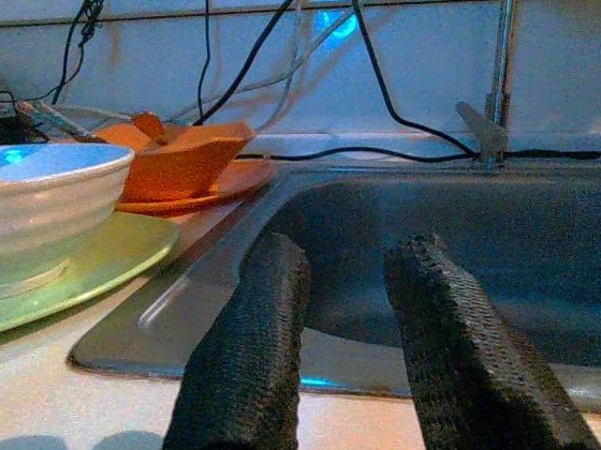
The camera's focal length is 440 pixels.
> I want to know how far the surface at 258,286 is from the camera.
77 millimetres
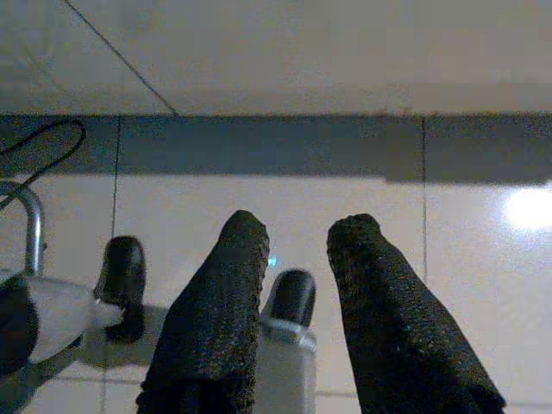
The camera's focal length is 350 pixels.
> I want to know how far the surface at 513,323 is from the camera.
567 millimetres
